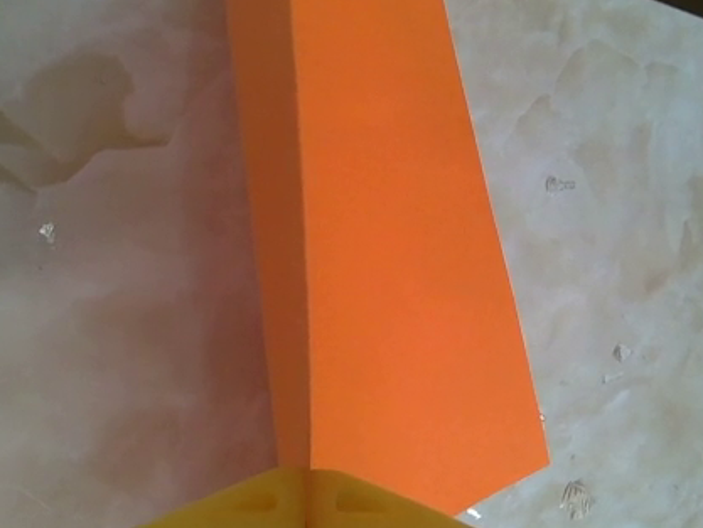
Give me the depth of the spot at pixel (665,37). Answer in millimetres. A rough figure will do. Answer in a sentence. The range from the camera to the spot at pixel (665,37) is 262 mm.
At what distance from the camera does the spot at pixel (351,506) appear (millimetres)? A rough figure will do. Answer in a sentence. In this image, the depth of the spot at pixel (351,506) is roughly 81 mm.
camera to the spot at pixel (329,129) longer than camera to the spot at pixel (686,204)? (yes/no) No.
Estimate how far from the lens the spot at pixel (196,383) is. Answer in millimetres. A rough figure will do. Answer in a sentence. The spot at pixel (196,383) has a depth from the camera of 174 mm.
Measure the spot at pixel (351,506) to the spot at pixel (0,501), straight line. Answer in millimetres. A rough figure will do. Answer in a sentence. The straight-line distance between the spot at pixel (351,506) and the spot at pixel (0,501) is 112 mm.
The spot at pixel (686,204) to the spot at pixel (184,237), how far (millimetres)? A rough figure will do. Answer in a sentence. The spot at pixel (686,204) and the spot at pixel (184,237) sit about 205 mm from each other.
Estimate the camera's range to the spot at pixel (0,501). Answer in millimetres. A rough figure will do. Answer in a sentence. By my estimate, the spot at pixel (0,501) is 151 mm from the camera.
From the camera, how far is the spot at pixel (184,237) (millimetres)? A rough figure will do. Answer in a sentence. The spot at pixel (184,237) sits 170 mm from the camera.
